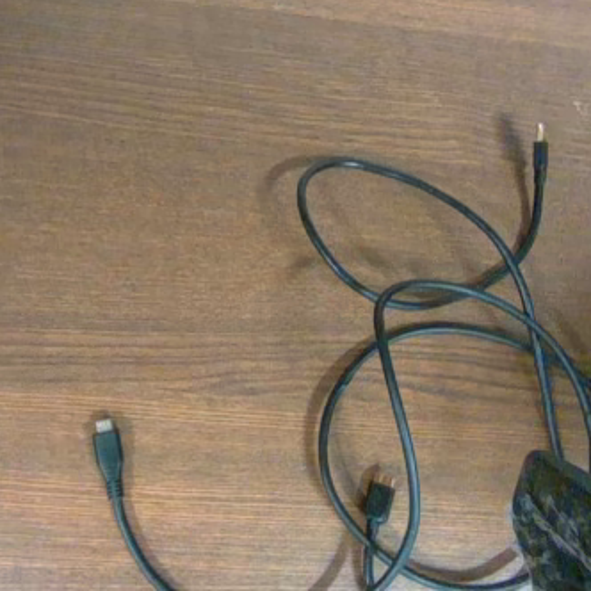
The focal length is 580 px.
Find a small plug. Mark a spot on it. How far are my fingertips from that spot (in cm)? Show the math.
Where the fingertips would meet: pixel (244, 476), depth ~ 9.5 cm
Small plug: pixel (381, 486), depth ~ 34.9 cm
Forward = object depth - fingertip depth = 34.9 - 9.5 = 25.4 cm
Right of the fingertips ~ 8.0 cm
Down from the fingertips ~ 9.6 cm
Distance = sqrt(forward**2 + right**2 + down**2) = sqrt(25.4**2 + 8.0**2 + 9.6**2) = 28.3 cm
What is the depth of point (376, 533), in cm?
34.5
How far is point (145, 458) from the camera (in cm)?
34.2
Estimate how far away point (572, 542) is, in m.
0.08
